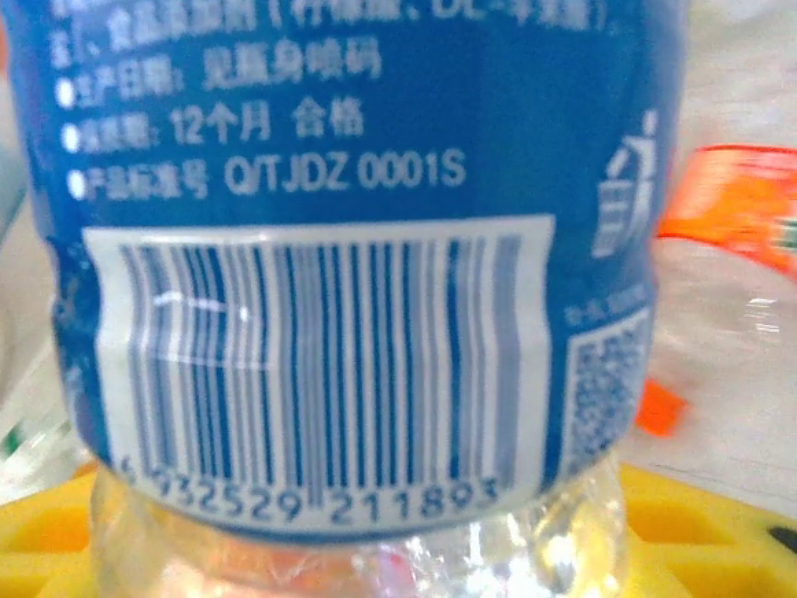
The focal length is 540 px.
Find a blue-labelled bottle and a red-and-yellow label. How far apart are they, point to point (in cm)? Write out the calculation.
Blue-labelled bottle: pixel (350, 176), depth ~ 5.2 cm
Red-and-yellow label: pixel (734, 203), depth ~ 19.2 cm
Gap across the image ~ 13.8 cm
Depth gap = 19.2 - 5.2 = 14.0 cm
Total distance = sqrt(gap across the image**2 + depth gap**2) = sqrt(13.8**2 + 14.0**2) = 19.7 cm
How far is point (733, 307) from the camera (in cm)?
22.6
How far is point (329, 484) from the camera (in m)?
0.052
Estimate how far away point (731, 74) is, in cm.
26.8
